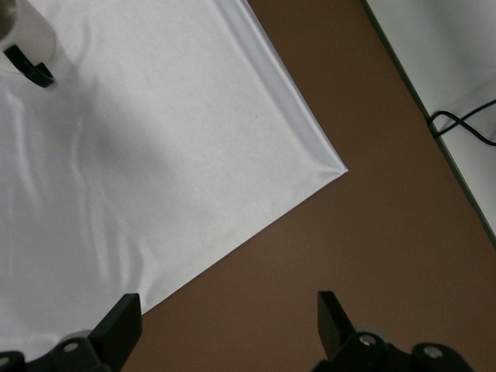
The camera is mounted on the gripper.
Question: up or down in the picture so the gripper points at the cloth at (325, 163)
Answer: Up

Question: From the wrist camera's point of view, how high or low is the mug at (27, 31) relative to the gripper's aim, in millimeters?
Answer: Up: 214 millimetres

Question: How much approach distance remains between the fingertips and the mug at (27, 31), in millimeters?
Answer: 200 millimetres

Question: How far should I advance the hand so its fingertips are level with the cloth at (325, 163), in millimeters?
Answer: 319 millimetres

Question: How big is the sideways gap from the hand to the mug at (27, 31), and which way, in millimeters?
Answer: Left: 238 millimetres

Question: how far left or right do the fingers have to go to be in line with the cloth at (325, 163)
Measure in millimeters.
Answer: Right: 134 millimetres

